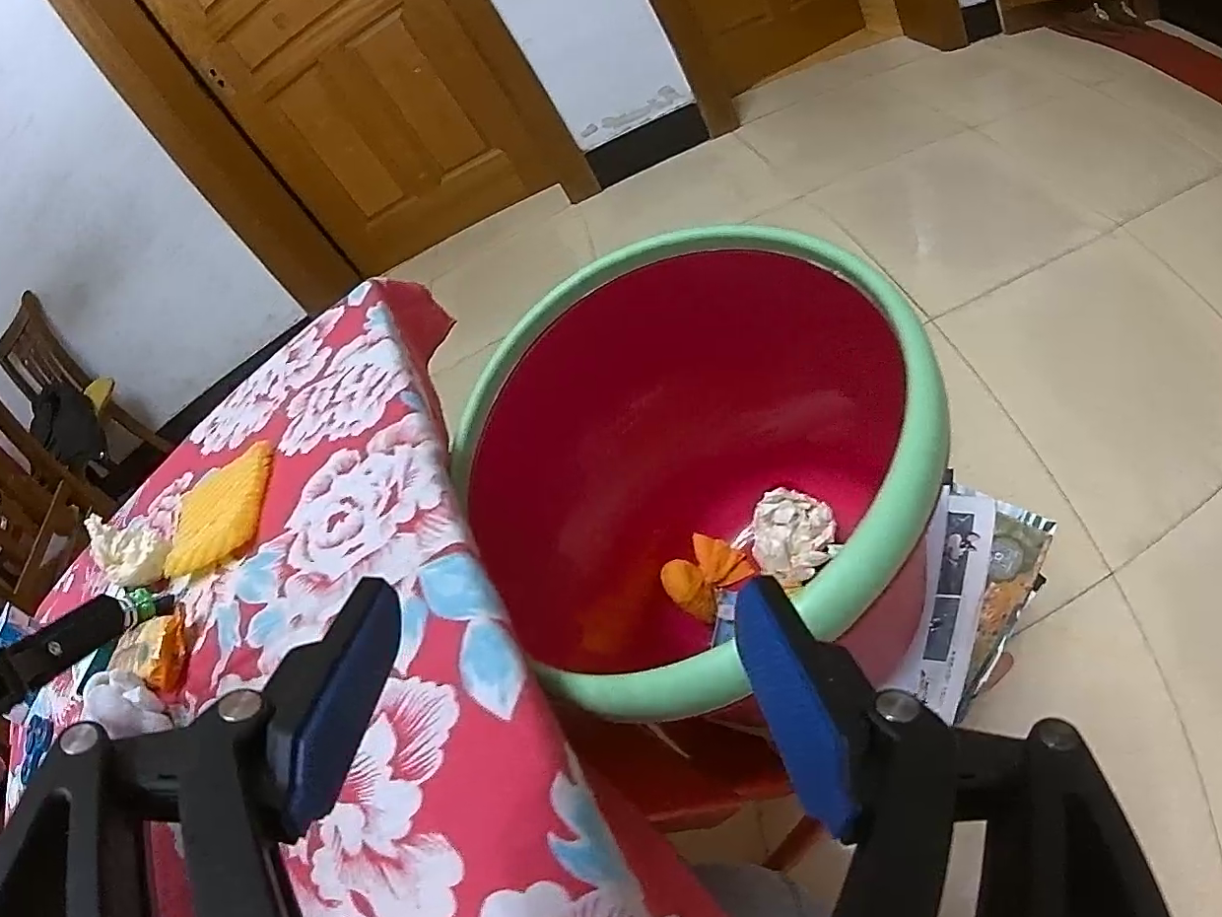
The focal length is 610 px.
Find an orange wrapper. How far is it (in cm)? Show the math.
Location: (702, 570)
Endpoints: (678, 606), (730, 545)
Span in the image = √((730 − 678)² + (606 − 545)²) = 80 px
Real span ≈ 6.3 cm
Distance from the camera = focal length × real span / span in the image = 610 × 6.3 / 80 = 48.0 cm
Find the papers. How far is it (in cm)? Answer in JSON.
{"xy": [974, 582], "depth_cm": 35.1}
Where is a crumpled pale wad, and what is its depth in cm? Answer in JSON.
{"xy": [795, 530], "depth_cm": 41.6}
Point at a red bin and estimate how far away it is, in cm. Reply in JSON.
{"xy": [909, 526], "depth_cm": 16.7}
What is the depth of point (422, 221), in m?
1.912
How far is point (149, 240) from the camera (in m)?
1.525
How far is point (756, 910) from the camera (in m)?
0.193
